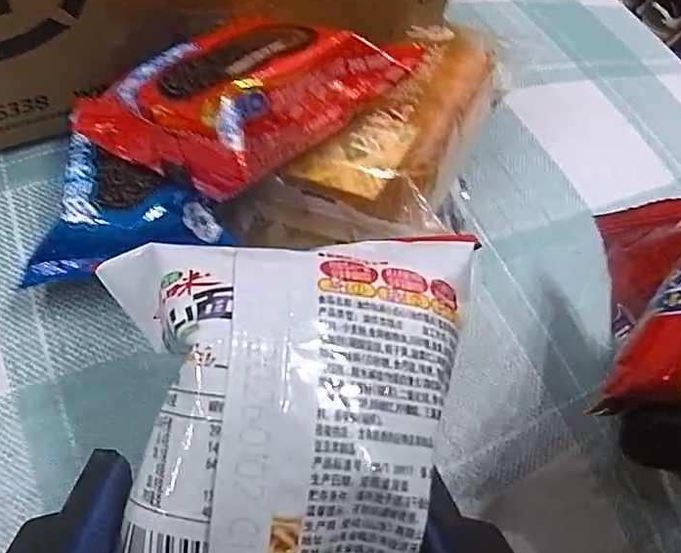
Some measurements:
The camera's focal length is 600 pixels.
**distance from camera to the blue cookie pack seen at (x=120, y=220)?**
Close to 7.2 inches.

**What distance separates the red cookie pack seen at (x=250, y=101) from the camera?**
Approximately 6.4 inches.

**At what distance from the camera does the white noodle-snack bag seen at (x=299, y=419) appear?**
Depth: 3.9 inches.

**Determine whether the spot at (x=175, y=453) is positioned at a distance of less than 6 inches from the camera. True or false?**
True

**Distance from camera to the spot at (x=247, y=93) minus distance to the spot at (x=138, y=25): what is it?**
Depth difference is -1.8 inches.

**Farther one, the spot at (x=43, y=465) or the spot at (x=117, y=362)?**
The spot at (x=117, y=362) is farther.

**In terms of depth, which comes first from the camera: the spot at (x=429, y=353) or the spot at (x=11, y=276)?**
The spot at (x=429, y=353), it seems.

